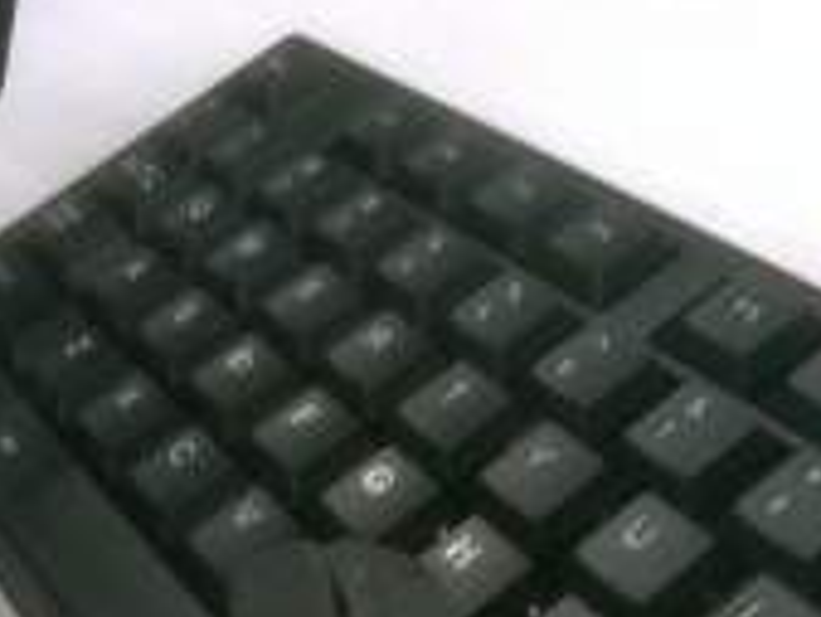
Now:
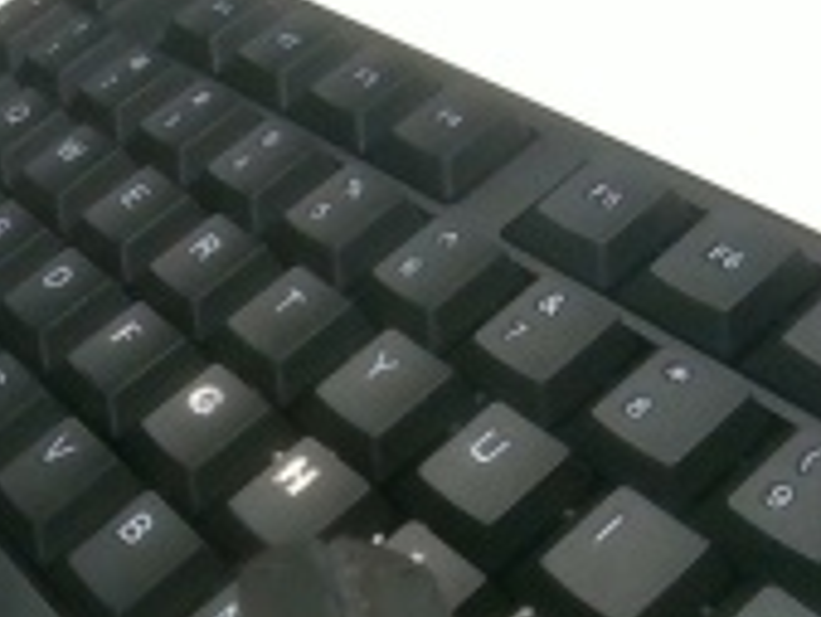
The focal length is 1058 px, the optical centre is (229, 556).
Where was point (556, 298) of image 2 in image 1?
[701, 401]
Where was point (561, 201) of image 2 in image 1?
[704, 313]
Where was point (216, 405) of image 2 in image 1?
[388, 484]
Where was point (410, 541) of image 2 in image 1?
[568, 616]
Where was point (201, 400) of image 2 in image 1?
[375, 479]
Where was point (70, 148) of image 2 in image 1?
[249, 243]
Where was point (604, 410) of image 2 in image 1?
[745, 505]
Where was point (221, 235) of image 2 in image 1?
[391, 329]
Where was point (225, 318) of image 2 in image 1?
[396, 405]
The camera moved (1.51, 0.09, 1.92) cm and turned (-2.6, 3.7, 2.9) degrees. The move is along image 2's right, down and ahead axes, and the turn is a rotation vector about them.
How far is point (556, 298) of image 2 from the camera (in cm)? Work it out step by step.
In image 1: (701, 401)
Lens distortion: small
Corrected for the turn = (701, 401) rotated by (2.6, -3.7, -2.9) degrees = (615, 335)
Disparity in x = 615 − 556 = 59 px
Pixels from centre = 615 − 229 = 386 px
Depth = (focal length × move right − pixels from centre × move ahead) / disparity = (1058 × 1.51 − 386 × 1.92) / 59 = (1597.58 − 741.12) / 59 = 856.46 / 59 = 14.5 cm
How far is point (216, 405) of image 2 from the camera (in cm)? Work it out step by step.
In image 1: (388, 484)
Lens distortion: small
Corrected for the turn = (388, 484) rotated by (2.6, -3.7, -2.9) degrees = (314, 430)
Disparity in x = 314 − 216 = 98 px
Pixels from centre = 314 − 229 = 85 px
Depth = (focal length × move right − pixels from centre × move ahead) / disparity = (1058 × 1.51 − 85 × 1.92) / 98 = (1597.58 − 163.2) / 98 = 1434.38 / 98 = 14.6 cm
